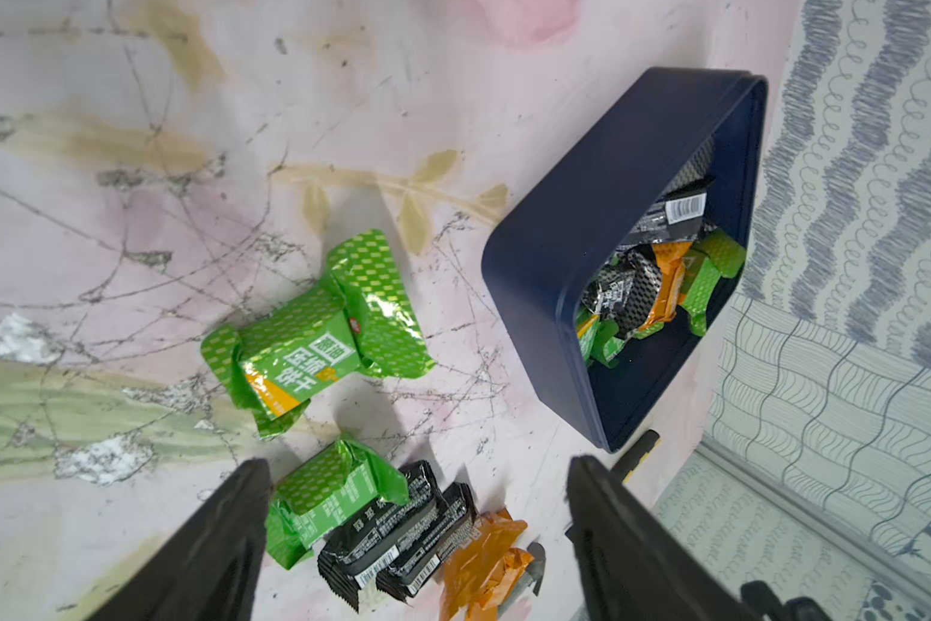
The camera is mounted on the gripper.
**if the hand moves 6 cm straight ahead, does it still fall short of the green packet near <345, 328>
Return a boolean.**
True

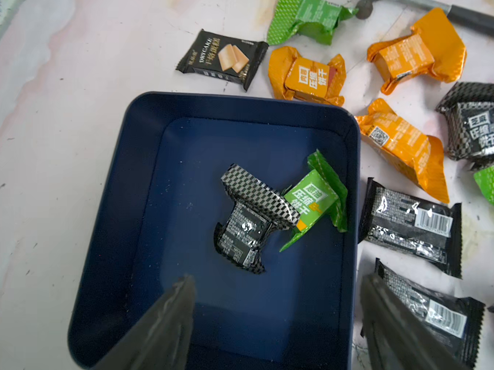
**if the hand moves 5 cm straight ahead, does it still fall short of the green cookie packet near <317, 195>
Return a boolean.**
True

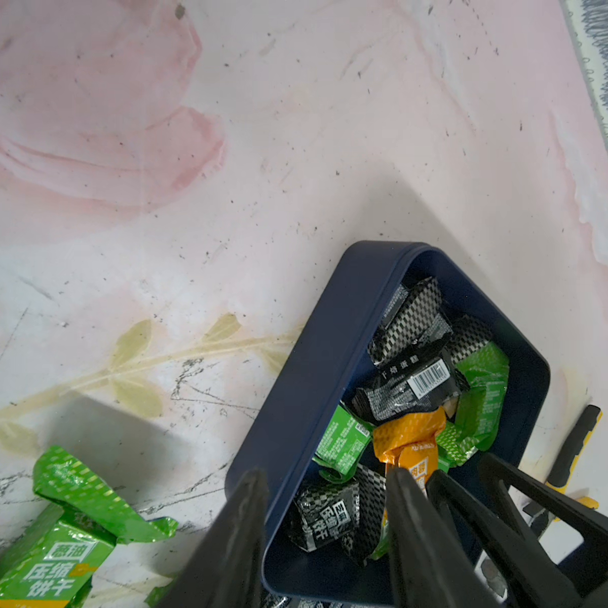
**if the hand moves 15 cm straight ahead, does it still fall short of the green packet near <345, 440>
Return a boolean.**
False

